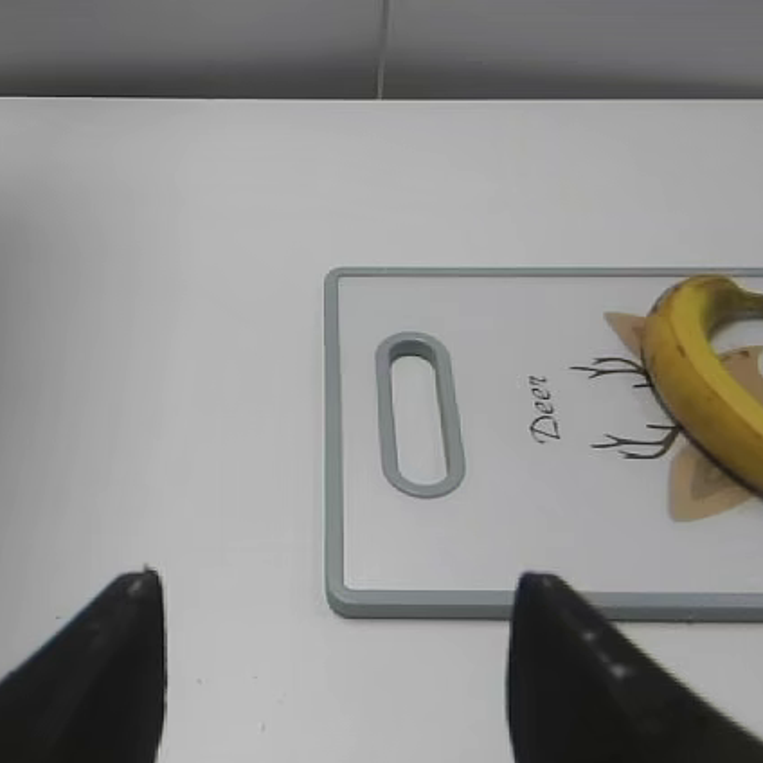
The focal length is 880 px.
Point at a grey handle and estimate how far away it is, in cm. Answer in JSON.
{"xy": [420, 346], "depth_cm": 49.4}
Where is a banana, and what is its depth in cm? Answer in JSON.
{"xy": [708, 403], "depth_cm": 42.8}
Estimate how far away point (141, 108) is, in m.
0.678
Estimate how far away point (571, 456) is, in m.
0.440
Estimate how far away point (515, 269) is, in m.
0.537
